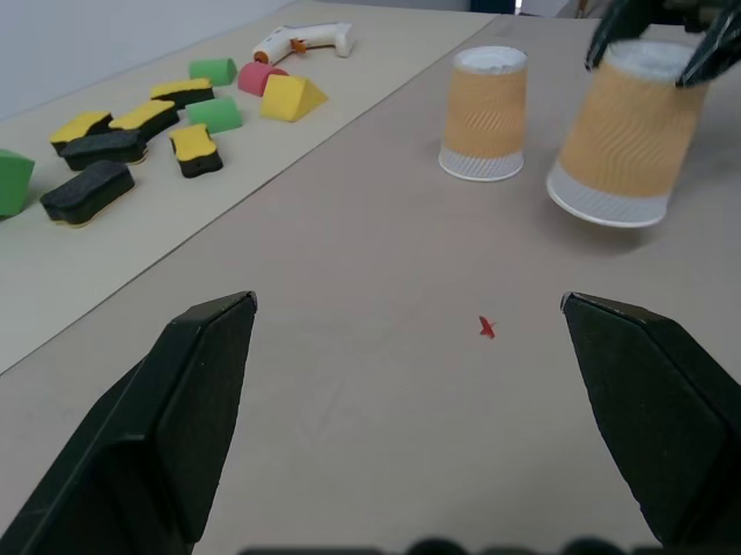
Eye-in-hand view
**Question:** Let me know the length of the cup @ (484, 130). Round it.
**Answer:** 10 centimeters

